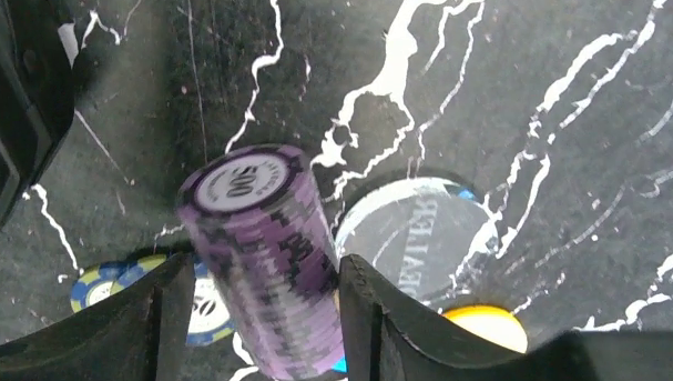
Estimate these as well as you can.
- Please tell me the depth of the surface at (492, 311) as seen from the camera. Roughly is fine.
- Around 20 cm
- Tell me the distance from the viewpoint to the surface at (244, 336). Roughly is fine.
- Around 15 cm
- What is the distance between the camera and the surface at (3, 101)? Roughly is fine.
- Around 9 cm
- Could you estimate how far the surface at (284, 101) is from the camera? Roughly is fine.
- Around 15 cm
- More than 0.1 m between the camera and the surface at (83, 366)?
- No
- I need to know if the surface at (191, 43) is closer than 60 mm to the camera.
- No
